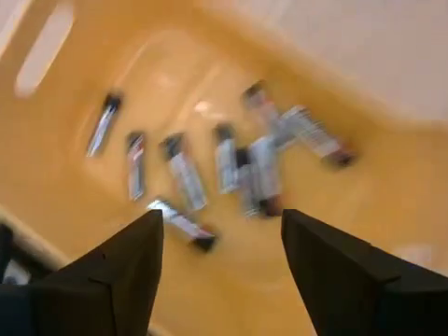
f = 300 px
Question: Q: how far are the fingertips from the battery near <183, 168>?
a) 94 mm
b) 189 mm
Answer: a) 94 mm

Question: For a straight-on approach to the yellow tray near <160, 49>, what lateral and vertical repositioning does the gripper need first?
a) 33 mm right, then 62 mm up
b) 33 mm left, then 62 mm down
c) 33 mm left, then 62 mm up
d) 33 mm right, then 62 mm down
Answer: c) 33 mm left, then 62 mm up

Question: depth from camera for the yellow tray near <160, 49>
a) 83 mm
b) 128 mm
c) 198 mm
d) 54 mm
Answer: c) 198 mm

